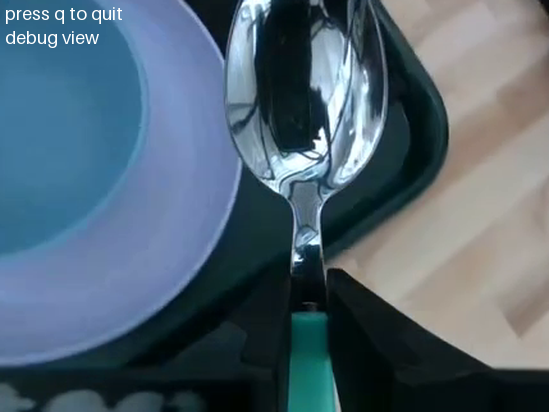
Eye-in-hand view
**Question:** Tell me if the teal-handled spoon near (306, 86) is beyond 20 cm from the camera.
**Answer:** No

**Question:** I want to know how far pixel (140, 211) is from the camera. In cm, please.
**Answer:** Roughly 26.4 cm from the viewpoint.

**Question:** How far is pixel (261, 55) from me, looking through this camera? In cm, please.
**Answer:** The camera is 10.7 cm from pixel (261, 55).

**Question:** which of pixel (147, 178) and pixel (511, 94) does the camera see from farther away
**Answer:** Pixel (511, 94) is deeper.

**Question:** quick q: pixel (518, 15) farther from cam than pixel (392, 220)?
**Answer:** Yes

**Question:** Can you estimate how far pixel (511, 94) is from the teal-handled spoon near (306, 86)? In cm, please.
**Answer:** The distance is about 32.8 cm.

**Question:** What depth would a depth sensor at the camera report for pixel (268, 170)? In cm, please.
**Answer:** Its depth is about 11.0 cm.

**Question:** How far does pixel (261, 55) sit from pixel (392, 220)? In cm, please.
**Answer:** Somewhere around 23.3 cm.

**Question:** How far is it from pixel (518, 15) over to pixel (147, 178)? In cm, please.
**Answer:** I get 35.6 cm.

